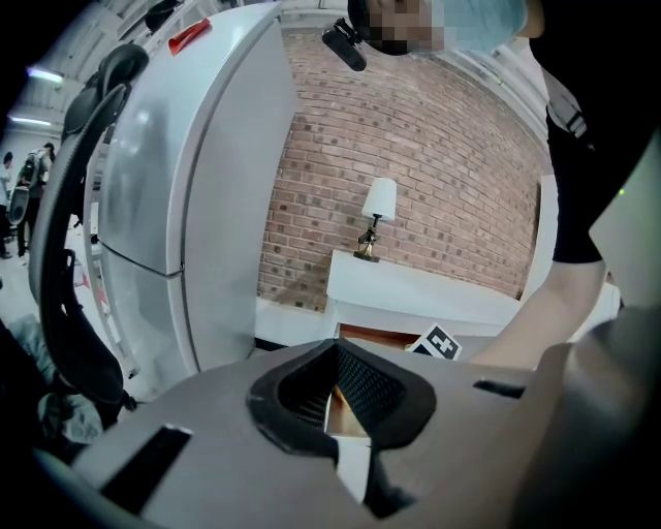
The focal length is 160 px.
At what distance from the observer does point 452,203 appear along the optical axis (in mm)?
798

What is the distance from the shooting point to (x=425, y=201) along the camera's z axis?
2.622 feet

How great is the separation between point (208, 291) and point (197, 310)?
6.6cm

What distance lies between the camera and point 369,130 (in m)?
0.709

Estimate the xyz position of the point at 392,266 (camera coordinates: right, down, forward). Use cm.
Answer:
(30.4, 1.1, 76.9)

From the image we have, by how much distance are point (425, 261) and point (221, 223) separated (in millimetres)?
1020

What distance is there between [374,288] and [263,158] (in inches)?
24.95

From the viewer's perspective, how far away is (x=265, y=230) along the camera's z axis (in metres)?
0.822

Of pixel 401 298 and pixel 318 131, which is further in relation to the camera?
pixel 318 131

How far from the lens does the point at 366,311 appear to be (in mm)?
278

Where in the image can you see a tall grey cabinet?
(187, 195)

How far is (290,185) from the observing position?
0.774m

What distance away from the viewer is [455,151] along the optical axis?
0.723 m

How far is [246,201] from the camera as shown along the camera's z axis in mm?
512

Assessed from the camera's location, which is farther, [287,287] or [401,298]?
[287,287]

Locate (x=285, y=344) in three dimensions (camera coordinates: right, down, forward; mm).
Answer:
(-331, 557, 978)

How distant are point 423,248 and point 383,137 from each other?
687mm

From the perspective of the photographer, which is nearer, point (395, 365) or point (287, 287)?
point (395, 365)
